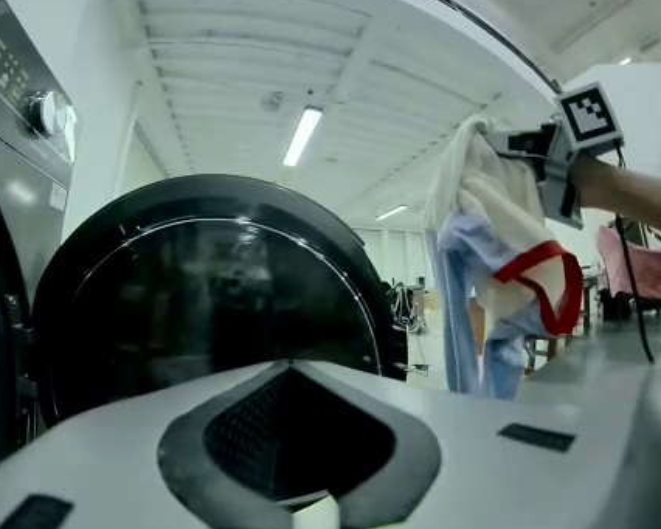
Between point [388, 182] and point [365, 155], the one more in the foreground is point [365, 155].
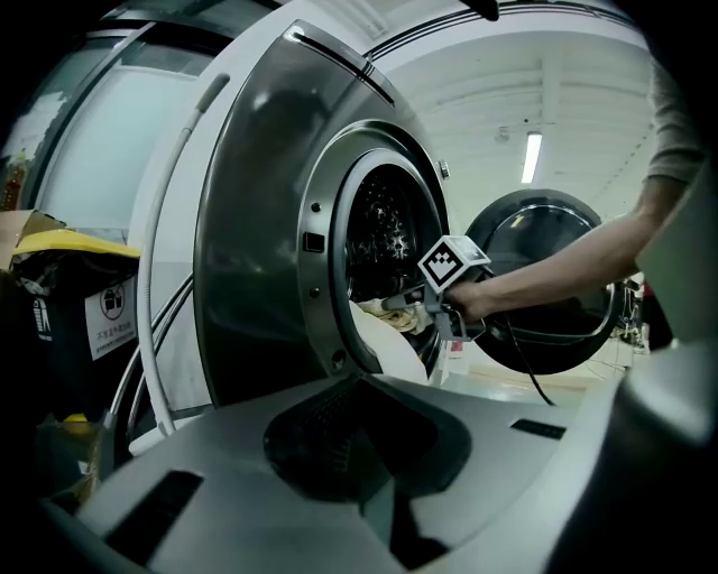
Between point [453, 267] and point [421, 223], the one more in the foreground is point [453, 267].
